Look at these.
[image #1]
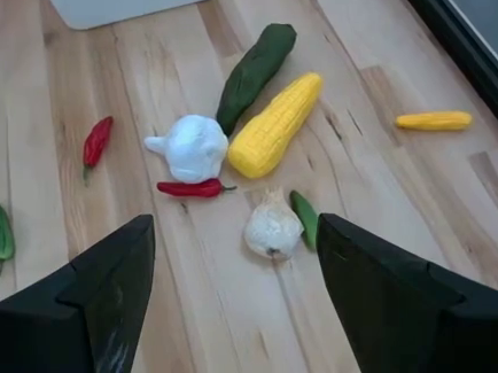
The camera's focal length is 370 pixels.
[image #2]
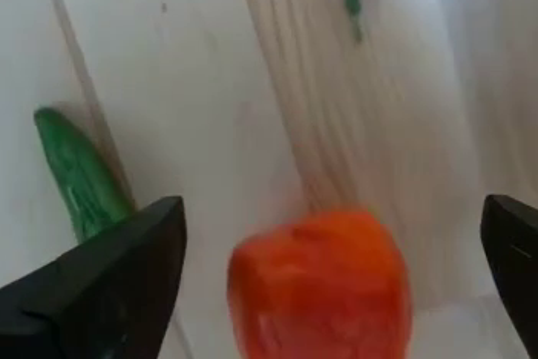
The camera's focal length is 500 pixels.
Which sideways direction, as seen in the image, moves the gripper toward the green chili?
left
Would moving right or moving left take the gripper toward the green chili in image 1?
left
